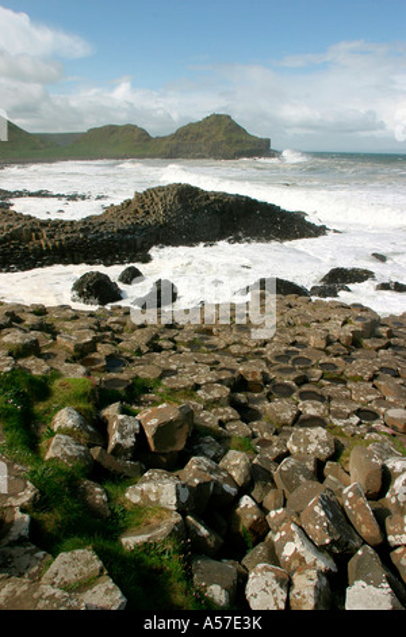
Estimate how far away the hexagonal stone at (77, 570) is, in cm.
276.0
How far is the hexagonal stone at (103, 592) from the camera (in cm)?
257.4
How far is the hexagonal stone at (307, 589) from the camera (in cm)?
313.3
